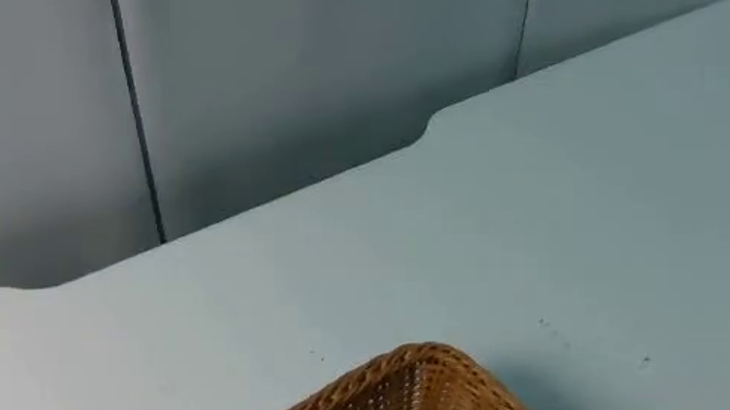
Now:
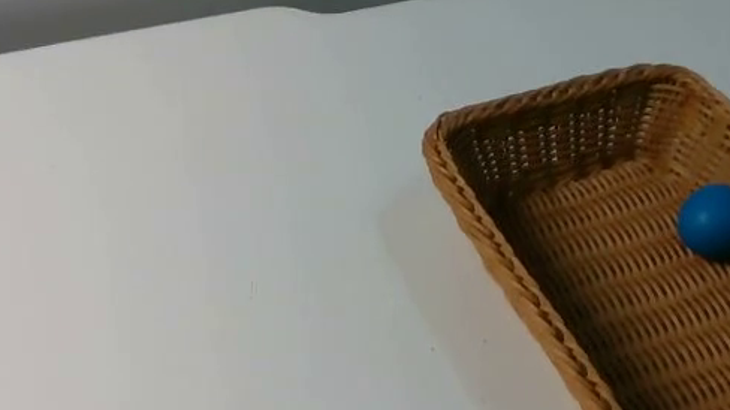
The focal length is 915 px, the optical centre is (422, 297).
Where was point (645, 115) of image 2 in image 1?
[415, 393]
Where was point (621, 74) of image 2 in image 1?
[383, 363]
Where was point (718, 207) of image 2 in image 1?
out of view
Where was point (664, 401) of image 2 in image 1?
out of view
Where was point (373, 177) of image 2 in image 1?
out of view
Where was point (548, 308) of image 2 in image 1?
out of view
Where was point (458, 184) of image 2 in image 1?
out of view
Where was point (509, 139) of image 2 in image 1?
out of view
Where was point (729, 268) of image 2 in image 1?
out of view
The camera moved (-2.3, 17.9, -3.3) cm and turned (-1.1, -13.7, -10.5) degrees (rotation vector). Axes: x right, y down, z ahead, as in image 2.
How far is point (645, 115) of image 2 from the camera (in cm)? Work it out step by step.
Same point in image 1: (415, 393)
Lens distortion: small
Without the rotation = (415, 393) rotated by (1.1, 13.7, 10.5) degrees = (620, 395)
Shift in y = 395 - 115 = 280 px
Pixels from centre = 395 - 297 = 98 px
Depth = (focal length · move down - pixels from centre · move ahead) / shift = (915 · 17.9 - 98 · (-3.3)) / 280 = (16378.5 - (-323.4)) / 280 = 16701.9 / 280 = 59.6 cm
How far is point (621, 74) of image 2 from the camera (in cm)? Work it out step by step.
Same point in image 1: (383, 363)
Lens distortion: small
Without the rotation = (383, 363) rotated by (1.1, 13.7, 10.5) degrees = (593, 358)
Shift in y = 358 - 74 = 284 px
Pixels from centre = 358 - 297 = 61 px
Depth = (focal length · move down - pixels from centre · move ahead) / shift = (915 · 17.9 - 61 · (-3.3)) / 284 = (16378.5 - (-201.3)) / 284 = 16579.8 / 284 = 58.4 cm
